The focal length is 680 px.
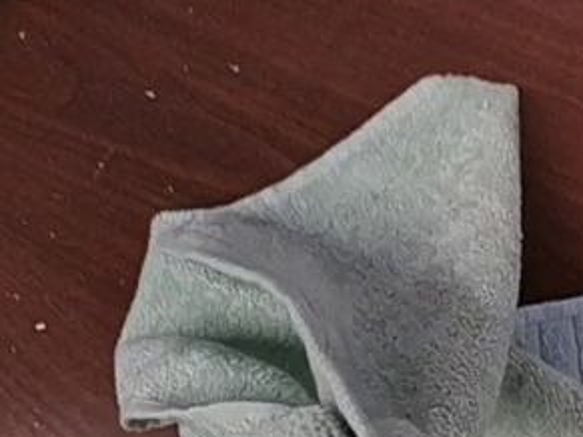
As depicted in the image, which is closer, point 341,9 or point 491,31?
point 491,31

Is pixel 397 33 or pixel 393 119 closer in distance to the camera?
pixel 393 119

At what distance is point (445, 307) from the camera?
220mm

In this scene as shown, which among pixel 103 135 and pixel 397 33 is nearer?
pixel 397 33

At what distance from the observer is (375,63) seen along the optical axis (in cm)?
32.2

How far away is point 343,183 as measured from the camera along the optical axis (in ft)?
0.918

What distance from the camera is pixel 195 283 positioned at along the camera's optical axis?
0.263 meters

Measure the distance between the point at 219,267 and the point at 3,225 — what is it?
0.161m

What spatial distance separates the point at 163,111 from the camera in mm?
345

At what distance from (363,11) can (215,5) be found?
8.5 centimetres

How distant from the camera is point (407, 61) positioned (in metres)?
0.317

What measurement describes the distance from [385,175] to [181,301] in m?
0.096

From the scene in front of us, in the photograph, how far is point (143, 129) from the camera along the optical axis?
0.344 m

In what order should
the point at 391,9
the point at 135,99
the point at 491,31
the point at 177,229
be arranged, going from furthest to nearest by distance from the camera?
1. the point at 135,99
2. the point at 391,9
3. the point at 491,31
4. the point at 177,229

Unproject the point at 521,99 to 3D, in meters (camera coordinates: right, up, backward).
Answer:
(0.104, 0.055, -0.294)

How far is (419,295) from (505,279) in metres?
0.030

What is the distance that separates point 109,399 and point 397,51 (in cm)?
21.2

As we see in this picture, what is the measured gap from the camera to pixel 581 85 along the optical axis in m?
0.289

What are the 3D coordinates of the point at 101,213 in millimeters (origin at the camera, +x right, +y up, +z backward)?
(-95, 3, -332)

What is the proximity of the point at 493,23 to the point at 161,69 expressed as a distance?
0.174m

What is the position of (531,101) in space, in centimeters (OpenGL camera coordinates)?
(10.8, 5.5, -29.3)

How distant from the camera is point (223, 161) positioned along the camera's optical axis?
0.323 meters

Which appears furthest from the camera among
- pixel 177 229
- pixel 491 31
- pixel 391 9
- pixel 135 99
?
pixel 135 99
